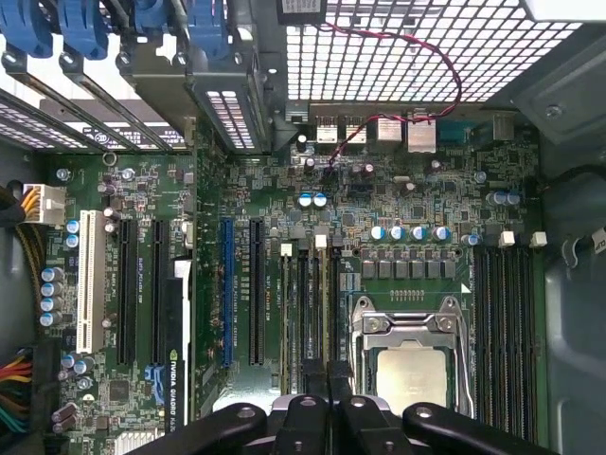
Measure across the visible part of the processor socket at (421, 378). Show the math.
True size ≈ 4.4 cm
Endpoints: (376, 378), (447, 378)
Size in pixels = 447 - 376 = 71 px
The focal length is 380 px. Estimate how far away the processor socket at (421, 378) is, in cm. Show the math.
Depth = focal length · true size / size in pixels = 380 · 4.4 / 71 = 23.5 cm
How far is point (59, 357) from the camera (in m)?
0.228
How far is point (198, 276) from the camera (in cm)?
17.3
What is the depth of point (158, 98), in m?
0.152
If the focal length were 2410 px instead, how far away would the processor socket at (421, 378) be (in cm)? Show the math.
Depth = focal length · true size / size in pixels = 2410 · 4.4 / 71 = 149.4 cm
